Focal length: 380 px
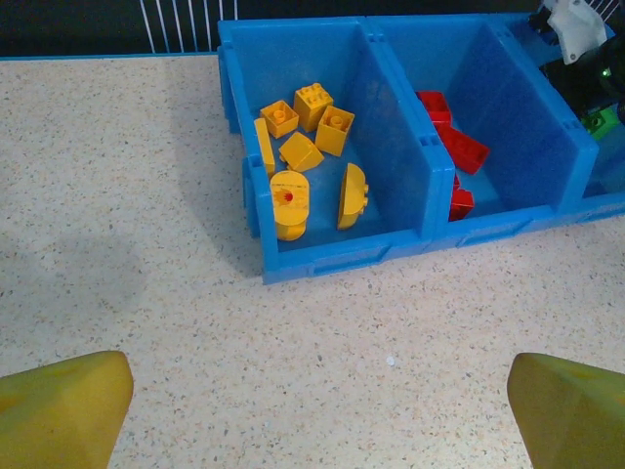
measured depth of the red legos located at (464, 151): 44.8 centimetres
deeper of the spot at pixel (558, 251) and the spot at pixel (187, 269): the spot at pixel (558, 251)
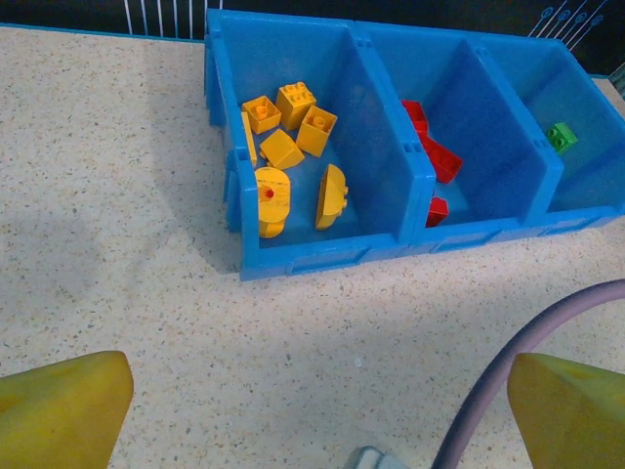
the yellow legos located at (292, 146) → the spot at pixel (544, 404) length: 36.0 centimetres
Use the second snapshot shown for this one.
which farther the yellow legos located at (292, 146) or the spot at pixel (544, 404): the yellow legos located at (292, 146)
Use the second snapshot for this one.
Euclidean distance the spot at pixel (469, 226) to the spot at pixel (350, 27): 23.7 centimetres
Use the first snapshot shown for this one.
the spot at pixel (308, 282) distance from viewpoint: 36.4 centimetres
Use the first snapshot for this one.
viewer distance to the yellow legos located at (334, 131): 40.9 centimetres
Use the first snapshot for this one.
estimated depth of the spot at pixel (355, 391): 32.3 centimetres
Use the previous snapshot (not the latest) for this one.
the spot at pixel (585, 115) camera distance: 40.1 centimetres
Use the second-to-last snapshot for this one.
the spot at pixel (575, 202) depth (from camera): 37.3 centimetres
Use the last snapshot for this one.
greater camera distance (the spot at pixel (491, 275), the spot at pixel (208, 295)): the spot at pixel (491, 275)
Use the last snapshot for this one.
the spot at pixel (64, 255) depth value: 32.2 centimetres
